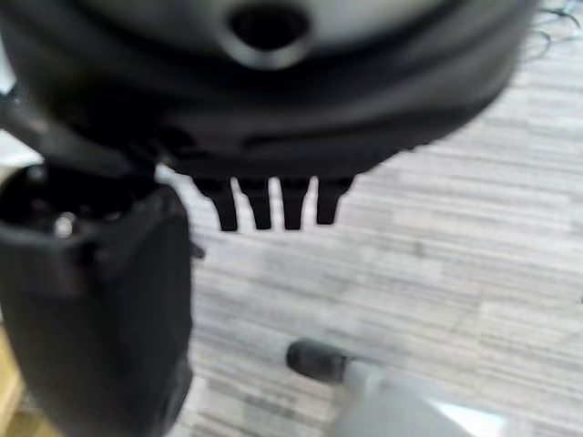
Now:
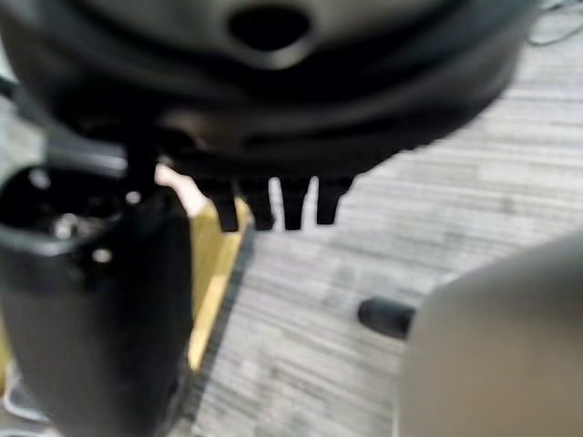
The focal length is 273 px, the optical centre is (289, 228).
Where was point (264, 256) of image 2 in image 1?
hidden
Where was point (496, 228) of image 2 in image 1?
[410, 268]
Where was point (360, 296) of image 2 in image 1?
[289, 337]
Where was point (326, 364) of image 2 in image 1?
[252, 415]
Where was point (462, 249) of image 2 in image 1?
[381, 289]
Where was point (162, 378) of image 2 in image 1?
on the gripper
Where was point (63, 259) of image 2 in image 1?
on the gripper
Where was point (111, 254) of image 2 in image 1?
on the gripper
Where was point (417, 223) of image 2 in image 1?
[343, 263]
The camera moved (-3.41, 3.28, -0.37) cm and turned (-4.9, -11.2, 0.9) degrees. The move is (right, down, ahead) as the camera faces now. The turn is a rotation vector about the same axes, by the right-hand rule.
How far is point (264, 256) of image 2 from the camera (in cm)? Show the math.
In image 1: hidden, so can't triangulate
Estimated depth ≈ 67.0 cm
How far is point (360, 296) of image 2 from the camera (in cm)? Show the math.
In image 1: (289, 337)
Lens distortion: small
Corrected for the turn = (289, 337) rotated by (4.9, 11.2, -0.9) degrees = (344, 312)
Shift in x = 344 − 360 = -16 px
Pixels from centre = 344 − 289 = 55 px
Depth = (focal length × move right − pixels from centre × move ahead) ÷ shift = (273 × (-3.41) − 55 × (-0.37)) ÷ (-16) = (-930.93 − (-20.35)) ÷ (-16) = -910.58 ÷ (-16) = 56.9 cm
